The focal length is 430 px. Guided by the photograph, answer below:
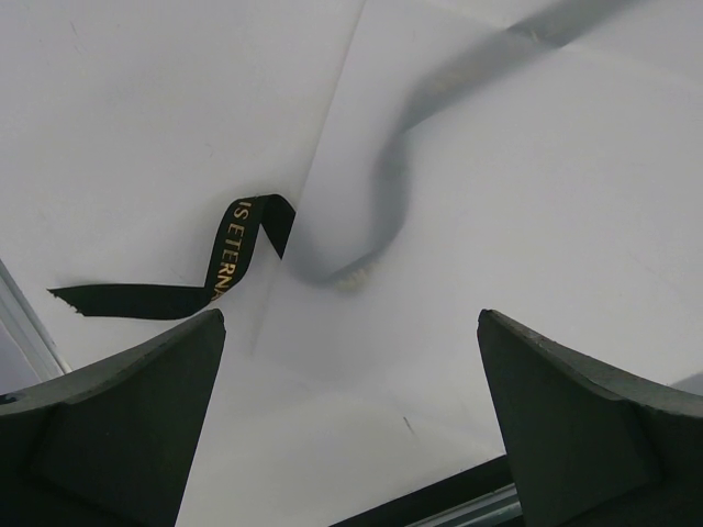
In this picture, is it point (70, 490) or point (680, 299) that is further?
point (680, 299)

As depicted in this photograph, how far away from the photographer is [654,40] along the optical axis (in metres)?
0.25

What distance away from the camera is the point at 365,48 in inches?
10.09

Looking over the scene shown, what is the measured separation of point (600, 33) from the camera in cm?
24.8

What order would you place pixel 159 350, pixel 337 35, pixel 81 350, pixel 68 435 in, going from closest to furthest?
pixel 68 435
pixel 159 350
pixel 337 35
pixel 81 350

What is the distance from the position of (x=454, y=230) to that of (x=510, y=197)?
0.04 m

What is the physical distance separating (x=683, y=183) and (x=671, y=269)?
0.175ft

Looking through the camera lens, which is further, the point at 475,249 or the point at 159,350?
the point at 475,249

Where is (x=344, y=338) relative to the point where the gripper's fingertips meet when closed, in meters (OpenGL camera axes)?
(-0.006, -0.029, -0.141)

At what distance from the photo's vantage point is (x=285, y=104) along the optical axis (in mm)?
265

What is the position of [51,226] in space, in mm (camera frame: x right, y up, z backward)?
(-206, 29, -287)

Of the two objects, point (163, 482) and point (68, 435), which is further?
point (163, 482)

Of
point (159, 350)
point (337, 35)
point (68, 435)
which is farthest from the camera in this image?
point (337, 35)

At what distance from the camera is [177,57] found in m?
0.26

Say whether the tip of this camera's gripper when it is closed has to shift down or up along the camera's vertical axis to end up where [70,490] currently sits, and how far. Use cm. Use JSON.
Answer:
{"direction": "down", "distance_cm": 1.9}

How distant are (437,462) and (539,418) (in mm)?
230

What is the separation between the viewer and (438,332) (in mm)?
286

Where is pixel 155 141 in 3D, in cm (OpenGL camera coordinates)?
(-12.8, 8.3, -27.3)

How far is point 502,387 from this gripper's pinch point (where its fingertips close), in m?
0.05

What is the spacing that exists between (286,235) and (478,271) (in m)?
0.13

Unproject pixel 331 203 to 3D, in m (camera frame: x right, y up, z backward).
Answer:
(-0.016, 0.042, -0.274)

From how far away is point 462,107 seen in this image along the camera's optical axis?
0.851ft

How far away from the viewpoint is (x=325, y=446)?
1.004 ft

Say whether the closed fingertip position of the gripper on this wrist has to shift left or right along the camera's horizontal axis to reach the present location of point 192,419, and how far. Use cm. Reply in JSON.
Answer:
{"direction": "left", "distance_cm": 4.5}

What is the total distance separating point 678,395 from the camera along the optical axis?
75 millimetres

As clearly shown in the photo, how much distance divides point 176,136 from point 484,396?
0.27m

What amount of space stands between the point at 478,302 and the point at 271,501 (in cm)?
21.0
